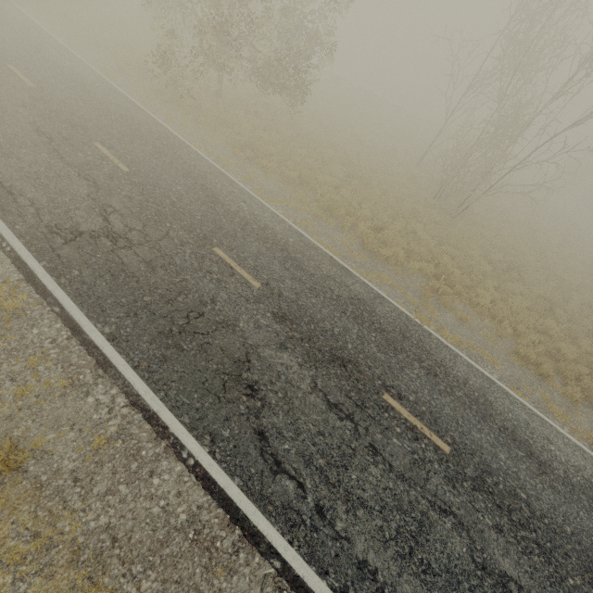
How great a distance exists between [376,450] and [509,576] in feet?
9.55

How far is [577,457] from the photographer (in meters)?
7.94

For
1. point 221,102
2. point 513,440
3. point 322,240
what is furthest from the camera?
point 221,102

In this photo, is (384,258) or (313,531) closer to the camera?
(313,531)

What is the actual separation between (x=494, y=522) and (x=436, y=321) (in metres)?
5.83

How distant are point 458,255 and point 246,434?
1321cm

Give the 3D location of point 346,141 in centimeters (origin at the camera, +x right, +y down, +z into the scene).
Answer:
(356, -1116, 2131)

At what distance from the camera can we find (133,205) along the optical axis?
834 cm

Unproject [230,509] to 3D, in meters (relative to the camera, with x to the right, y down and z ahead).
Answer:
(-1.03, 3.31, 4.61)

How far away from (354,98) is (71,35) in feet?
94.5

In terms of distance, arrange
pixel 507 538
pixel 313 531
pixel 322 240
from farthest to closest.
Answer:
pixel 322 240, pixel 507 538, pixel 313 531

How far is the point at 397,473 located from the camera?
18.9 ft

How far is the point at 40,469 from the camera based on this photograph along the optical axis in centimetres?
423

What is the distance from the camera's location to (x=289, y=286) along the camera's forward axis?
834 cm

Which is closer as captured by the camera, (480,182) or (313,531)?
(313,531)

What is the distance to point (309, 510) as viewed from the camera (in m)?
4.89

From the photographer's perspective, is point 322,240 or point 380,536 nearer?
point 380,536

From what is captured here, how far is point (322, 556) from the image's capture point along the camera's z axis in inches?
179

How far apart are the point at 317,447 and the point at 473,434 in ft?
13.7

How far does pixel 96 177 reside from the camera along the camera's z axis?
860 cm
